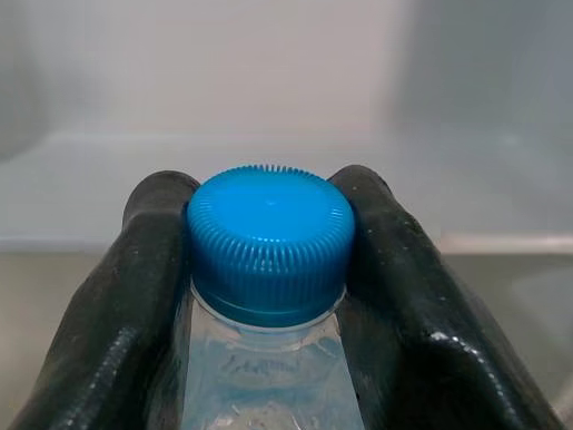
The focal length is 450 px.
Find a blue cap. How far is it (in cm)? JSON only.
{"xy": [269, 226], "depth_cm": 7.3}
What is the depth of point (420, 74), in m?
0.18
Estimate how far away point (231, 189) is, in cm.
8.3
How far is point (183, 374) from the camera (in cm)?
7.2
